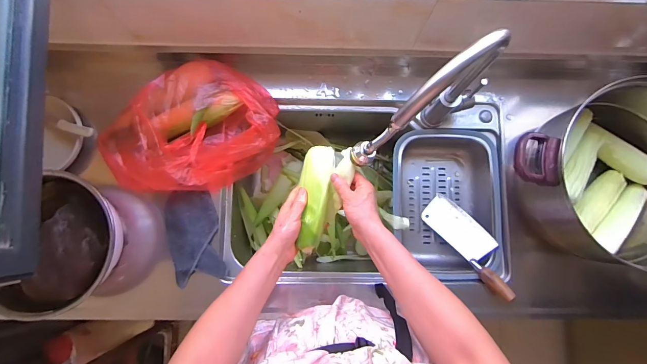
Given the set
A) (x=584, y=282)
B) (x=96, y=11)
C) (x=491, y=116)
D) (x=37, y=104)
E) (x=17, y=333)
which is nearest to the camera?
(x=37, y=104)

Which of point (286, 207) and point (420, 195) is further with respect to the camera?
point (420, 195)

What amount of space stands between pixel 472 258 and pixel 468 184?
19.1cm

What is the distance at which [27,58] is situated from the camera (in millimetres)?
475

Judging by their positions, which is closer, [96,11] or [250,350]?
[250,350]

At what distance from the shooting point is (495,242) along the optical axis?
730 millimetres

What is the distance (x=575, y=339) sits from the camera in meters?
1.249

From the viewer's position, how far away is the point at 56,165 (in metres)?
0.700

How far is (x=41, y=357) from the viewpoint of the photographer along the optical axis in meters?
0.805

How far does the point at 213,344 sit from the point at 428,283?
30.2 cm

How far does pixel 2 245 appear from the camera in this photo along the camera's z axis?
0.425m

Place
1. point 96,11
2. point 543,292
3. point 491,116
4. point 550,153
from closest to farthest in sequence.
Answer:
1. point 550,153
2. point 96,11
3. point 491,116
4. point 543,292

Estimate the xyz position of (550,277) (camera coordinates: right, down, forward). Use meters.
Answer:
(0.924, 0.391, 1.319)

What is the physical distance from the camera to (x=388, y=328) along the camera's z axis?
1.602 ft

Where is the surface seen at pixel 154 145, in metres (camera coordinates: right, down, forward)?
(-0.320, -0.068, 0.620)

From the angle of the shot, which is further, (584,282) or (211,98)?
(584,282)

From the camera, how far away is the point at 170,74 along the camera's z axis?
27.22 inches

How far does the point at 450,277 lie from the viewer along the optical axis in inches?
30.05

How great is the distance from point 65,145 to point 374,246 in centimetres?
70.3

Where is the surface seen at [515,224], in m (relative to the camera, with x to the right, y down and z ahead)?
(0.438, 0.097, 0.741)

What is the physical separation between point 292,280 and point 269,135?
0.323m

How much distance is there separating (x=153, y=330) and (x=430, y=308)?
1.000m

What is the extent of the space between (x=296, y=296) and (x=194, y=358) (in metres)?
0.372
